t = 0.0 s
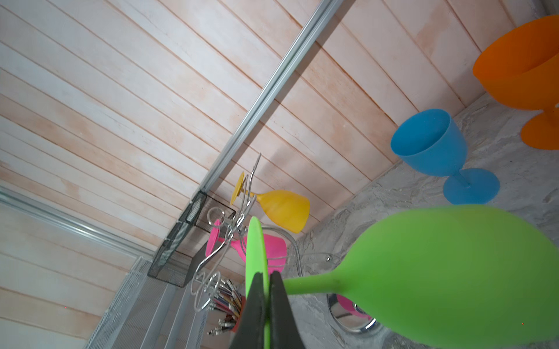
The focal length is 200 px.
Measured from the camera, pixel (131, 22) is 416 mm away.
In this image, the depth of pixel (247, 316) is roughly 67 mm.
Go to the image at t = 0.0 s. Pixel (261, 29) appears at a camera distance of 405 mm.
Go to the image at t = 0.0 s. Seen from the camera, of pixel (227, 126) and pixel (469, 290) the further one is pixel (227, 126).
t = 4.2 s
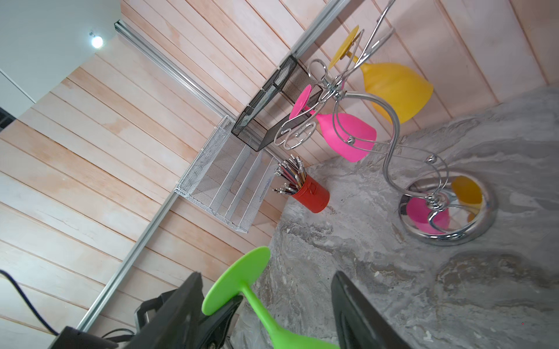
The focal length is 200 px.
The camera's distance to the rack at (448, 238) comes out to 339 mm.
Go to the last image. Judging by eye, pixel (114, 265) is 646 mm from the camera.
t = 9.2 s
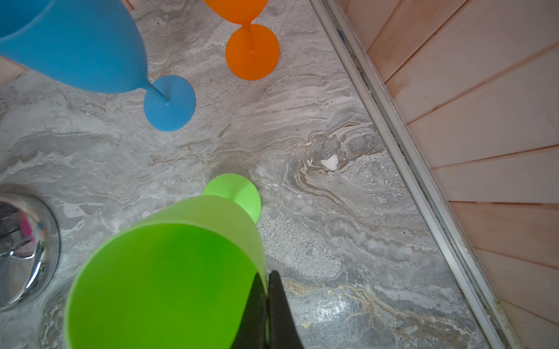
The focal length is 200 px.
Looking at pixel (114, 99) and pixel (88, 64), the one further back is pixel (114, 99).
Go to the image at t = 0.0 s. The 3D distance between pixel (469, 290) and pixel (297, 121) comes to 447 mm.
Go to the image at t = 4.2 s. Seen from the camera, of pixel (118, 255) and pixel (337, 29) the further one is pixel (118, 255).
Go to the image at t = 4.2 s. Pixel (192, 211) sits 787 mm from the camera.
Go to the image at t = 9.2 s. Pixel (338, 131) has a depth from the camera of 252 mm.
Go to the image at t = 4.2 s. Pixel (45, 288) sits 567 mm from the camera.
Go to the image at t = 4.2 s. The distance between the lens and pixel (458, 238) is 328 mm.
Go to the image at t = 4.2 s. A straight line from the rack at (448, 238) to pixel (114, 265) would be 891 mm long.
